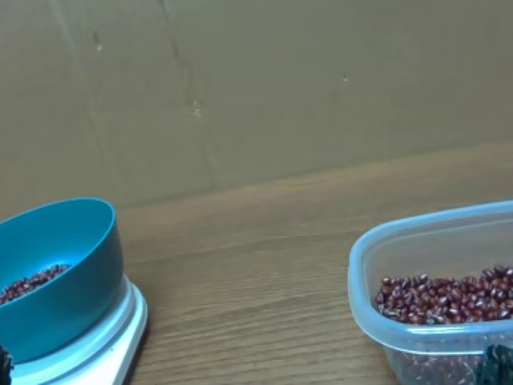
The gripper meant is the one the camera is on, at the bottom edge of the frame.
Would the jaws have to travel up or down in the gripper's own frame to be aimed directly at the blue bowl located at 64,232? The gripper should go down.
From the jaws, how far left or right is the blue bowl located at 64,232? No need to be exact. From here, 179 mm to the left.
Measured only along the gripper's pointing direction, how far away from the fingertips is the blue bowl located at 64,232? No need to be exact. It's 334 mm.
